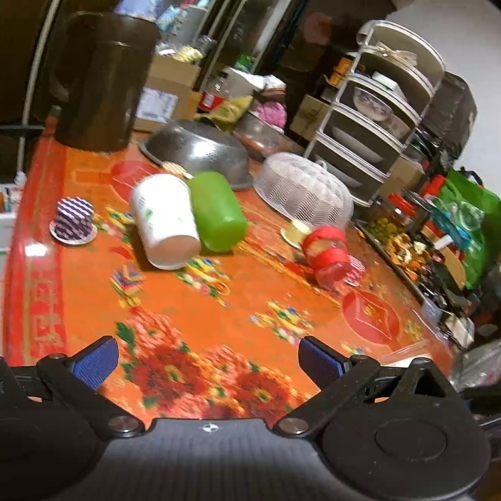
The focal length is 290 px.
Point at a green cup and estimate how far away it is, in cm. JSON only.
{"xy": [217, 210], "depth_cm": 31.3}
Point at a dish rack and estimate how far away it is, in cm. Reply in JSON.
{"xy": [377, 119], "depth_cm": 52.9}
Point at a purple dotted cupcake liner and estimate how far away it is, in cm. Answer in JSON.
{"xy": [73, 219], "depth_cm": 25.0}
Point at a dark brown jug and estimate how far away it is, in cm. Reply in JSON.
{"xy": [96, 80], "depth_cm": 36.7}
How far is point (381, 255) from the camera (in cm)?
60.7
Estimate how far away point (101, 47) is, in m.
0.33
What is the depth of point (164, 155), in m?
0.49
